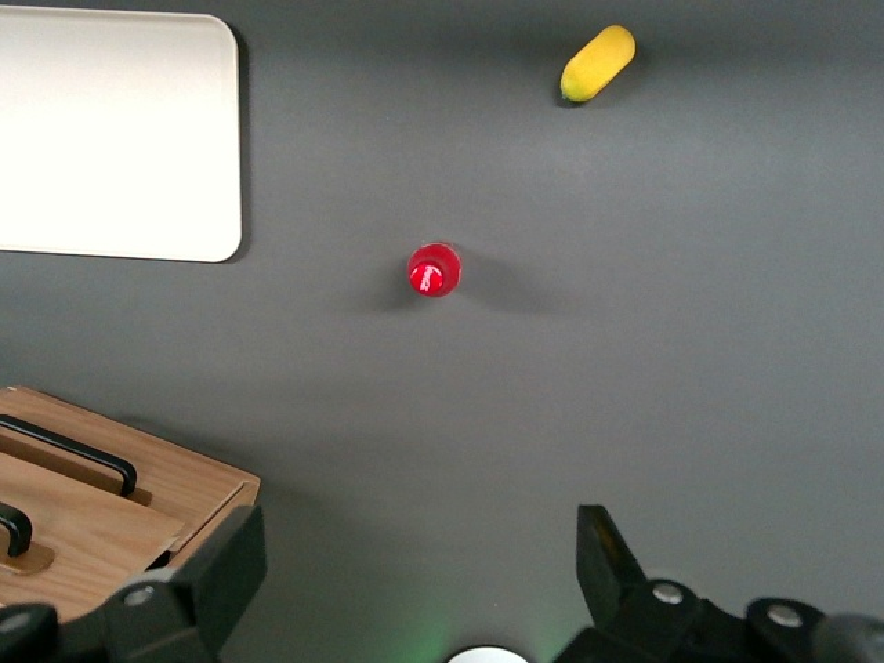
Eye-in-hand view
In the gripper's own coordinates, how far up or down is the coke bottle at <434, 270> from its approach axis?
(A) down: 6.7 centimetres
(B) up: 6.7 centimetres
(B)
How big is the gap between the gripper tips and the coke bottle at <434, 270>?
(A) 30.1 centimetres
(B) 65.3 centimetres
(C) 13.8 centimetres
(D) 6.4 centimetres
(A)
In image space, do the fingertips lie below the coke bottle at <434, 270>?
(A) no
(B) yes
(B)
